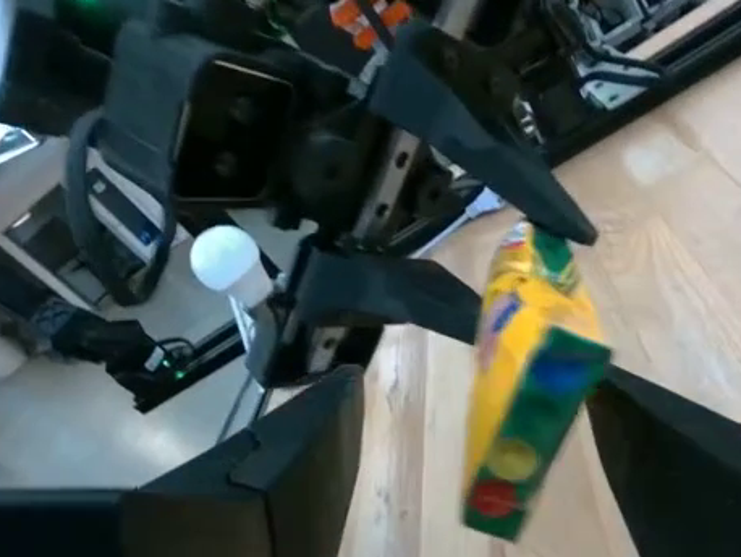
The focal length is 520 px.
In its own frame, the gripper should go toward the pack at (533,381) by 0.01 m right and 0.01 m up.
